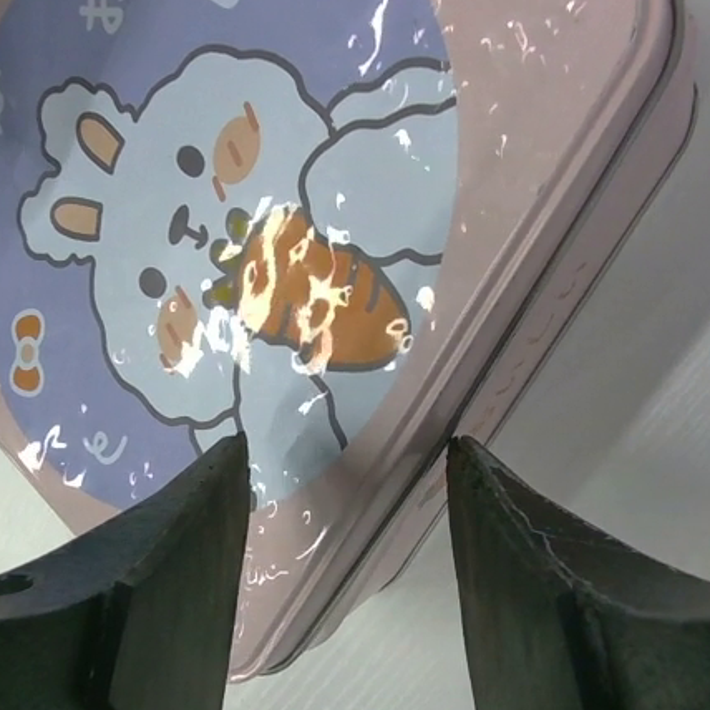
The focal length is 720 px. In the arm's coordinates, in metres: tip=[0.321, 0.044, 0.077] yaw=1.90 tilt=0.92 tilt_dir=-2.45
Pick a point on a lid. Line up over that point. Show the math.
Lid: pixel (266, 166)
Going straight down, the gripper lands at: (347, 449)
Offset right in the picture ≈ -0.023 m
Offset up in the picture ≈ 0.062 m
Picture right, in the arm's axes = (cos(yaw), sin(yaw)) = (cos(1.90), sin(1.90)) = (-0.323, 0.946)
Picture up, in the arm's axes = (-sin(yaw), cos(yaw)) = (-0.946, -0.323)
Move = offset right × picture right + offset up × picture up = -0.023 × (-0.323, 0.946) + 0.062 × (-0.946, -0.323) = (-0.051, -0.042) m
Goal = tip + move = (0.321, 0.044) + (-0.051, -0.042) = (0.270, 0.002) m
Distance to move = √((-0.051)² + (-0.042)²) = 0.066 m
Already lined up (within 0.02 m)? 0.066 ≥ 0.02, so no
